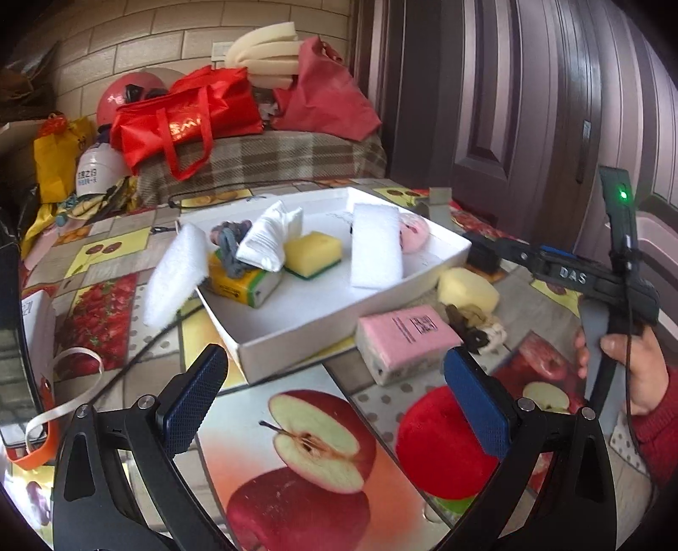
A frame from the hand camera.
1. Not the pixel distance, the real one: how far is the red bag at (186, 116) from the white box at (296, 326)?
61.6 cm
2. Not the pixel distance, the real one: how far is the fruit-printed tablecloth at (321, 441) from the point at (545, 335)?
25.9 cm
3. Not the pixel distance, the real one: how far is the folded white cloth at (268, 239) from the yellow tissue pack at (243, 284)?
4.3 cm
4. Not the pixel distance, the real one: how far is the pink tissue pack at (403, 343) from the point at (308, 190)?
47.0 cm
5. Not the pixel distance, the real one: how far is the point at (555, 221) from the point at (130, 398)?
72.0 cm
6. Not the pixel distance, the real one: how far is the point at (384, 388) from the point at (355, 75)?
101.0 cm
